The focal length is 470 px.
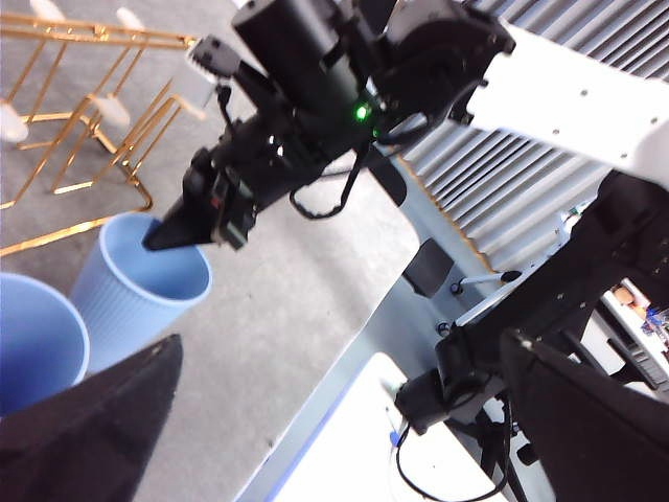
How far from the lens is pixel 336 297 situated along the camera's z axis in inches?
25.79

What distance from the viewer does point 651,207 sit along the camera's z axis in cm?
41.2

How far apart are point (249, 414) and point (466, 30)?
36.8cm

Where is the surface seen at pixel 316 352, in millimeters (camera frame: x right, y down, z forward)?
(-31, 120, 562)

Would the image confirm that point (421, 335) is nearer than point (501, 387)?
No

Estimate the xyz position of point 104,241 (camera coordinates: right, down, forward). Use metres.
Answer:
(-0.157, -0.007, 0.315)

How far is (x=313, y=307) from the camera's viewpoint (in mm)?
607

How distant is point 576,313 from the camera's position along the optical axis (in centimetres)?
49.6

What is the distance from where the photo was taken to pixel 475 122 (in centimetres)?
34.1

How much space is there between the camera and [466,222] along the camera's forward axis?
130.13 inches

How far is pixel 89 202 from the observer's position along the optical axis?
1.510 ft

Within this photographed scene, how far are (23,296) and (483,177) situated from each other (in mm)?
3086

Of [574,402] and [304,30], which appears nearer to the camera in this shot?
[574,402]

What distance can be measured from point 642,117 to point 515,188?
2.88 m

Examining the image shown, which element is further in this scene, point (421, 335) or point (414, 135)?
point (421, 335)

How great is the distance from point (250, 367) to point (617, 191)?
392 mm

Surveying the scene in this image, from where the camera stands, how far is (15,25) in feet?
0.92

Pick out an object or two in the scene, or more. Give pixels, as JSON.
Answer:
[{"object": "held cup", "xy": [141, 288]}]
